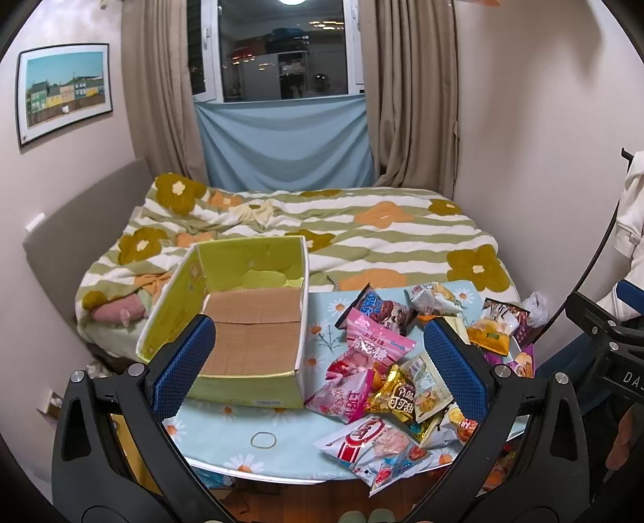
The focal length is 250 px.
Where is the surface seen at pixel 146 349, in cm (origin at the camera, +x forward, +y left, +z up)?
(28.9, 26.8, -16.1)

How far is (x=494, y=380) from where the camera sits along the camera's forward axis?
0.059 metres

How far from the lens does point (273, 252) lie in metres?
0.521

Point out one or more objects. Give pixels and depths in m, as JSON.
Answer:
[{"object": "yellow-green cardboard box", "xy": [242, 322], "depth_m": 0.464}, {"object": "tabletop", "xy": [242, 427], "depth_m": 0.291}, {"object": "gold packet", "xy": [393, 404], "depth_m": 0.275}, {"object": "pink packet", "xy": [372, 346], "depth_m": 0.338}, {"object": "red-and-white packet", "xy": [372, 441], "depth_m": 0.217}]

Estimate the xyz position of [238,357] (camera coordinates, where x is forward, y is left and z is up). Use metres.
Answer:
(0.395, 0.147, -0.201)

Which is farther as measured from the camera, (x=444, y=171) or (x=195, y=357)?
(x=444, y=171)

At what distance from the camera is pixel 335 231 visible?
1083mm

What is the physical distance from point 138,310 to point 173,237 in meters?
0.464

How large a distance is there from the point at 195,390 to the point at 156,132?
1.628 m

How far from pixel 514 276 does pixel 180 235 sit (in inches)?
65.56

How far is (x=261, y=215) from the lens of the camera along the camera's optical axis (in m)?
1.193

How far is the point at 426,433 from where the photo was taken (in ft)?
0.795

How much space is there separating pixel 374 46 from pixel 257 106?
0.824 m

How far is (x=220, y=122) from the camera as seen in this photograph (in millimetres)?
1434

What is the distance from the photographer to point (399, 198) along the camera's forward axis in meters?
1.267

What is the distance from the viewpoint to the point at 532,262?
0.784m

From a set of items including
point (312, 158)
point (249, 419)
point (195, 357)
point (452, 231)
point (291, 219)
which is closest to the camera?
point (195, 357)

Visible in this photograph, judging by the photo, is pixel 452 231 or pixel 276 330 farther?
pixel 452 231
